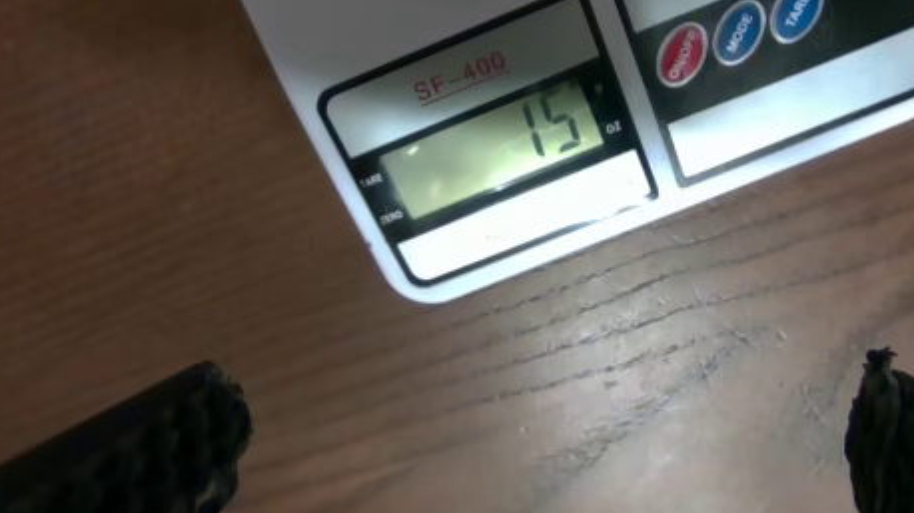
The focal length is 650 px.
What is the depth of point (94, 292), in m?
0.182
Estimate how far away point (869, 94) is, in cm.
15.9
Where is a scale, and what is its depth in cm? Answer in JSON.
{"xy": [557, 72], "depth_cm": 15.2}
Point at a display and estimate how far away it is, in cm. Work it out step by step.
Pixel: (539, 130)
Opposite edges: (398, 189), (590, 111)
Apparent span = sqrt((590 - 398)**2 + (189 - 111)**2) = 207 px
True span ~ 5.0 cm
Depth = focal length * true span / apparent span = 650 * 5.0 / 207 = 15.7 cm
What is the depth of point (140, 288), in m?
0.182
